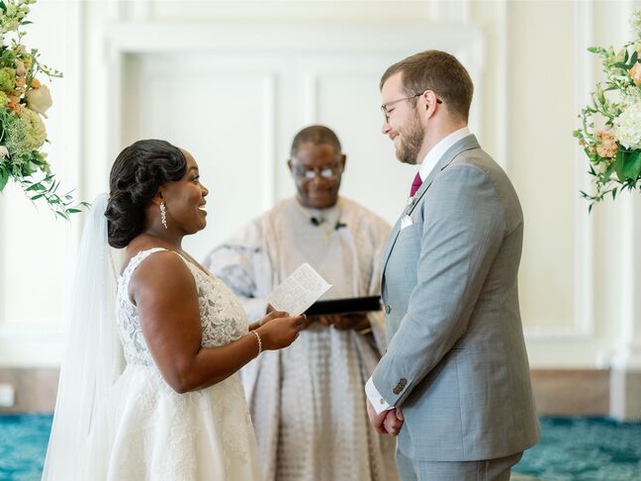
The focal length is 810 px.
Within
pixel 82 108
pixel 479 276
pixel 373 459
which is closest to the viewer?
pixel 479 276

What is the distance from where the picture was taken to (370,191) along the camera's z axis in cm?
603

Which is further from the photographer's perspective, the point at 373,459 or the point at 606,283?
the point at 606,283

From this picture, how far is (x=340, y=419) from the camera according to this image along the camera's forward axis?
3.62m

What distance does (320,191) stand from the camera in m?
3.74

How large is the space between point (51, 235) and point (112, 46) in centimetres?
144

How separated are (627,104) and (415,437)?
1.22 m

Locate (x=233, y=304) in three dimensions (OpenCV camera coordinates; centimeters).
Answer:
(-28, 21, 261)

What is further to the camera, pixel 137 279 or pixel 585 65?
pixel 585 65

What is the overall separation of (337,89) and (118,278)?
375cm

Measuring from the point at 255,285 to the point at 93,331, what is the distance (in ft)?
4.06

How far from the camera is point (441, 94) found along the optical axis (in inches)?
98.2

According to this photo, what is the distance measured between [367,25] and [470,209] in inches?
152

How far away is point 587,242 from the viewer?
5.99 metres

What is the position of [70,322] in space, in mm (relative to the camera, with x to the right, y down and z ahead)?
(-814, 266, 2613)

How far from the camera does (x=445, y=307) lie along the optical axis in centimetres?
228

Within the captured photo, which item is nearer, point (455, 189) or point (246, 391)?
point (455, 189)

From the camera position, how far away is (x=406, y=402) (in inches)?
97.4

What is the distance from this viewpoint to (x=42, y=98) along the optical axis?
8.66 ft

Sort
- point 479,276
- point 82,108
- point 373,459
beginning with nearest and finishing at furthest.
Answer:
point 479,276
point 373,459
point 82,108

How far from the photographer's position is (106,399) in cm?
260

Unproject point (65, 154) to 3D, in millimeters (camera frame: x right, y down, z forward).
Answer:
(-1844, -619, 5800)

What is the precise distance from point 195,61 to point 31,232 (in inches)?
68.5
